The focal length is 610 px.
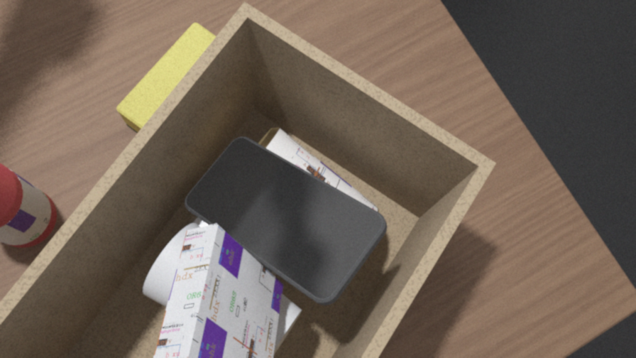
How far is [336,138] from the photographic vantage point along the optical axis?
1.676 ft

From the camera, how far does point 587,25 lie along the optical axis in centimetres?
156.0

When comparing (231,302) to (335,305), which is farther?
(335,305)

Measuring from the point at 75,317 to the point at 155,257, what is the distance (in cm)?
8.7

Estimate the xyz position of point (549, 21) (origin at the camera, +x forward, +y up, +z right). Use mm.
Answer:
(1555, 399, 587)

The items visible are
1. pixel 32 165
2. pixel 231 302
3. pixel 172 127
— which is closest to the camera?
pixel 231 302

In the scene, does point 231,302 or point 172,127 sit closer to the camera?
point 231,302

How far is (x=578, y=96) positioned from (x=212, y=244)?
1358 mm

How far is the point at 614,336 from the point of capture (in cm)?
135.6

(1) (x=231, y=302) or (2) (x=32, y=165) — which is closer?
(1) (x=231, y=302)

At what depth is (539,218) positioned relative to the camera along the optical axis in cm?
57.0

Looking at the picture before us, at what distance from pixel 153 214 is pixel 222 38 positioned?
0.16m

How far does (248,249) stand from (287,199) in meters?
0.04

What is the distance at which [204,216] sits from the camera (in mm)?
427

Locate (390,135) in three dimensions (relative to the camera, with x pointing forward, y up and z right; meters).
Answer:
(0.439, 0.031, 0.052)

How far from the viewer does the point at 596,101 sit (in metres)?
1.50

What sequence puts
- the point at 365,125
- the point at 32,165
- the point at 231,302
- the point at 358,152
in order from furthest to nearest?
1. the point at 32,165
2. the point at 358,152
3. the point at 365,125
4. the point at 231,302

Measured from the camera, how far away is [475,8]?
5.080 ft

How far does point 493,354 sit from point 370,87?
27.5 centimetres

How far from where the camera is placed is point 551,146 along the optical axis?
4.804ft

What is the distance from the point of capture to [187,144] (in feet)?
1.51

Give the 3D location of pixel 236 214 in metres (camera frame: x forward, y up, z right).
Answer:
(0.419, -0.024, -0.056)

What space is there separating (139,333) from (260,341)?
0.17 m
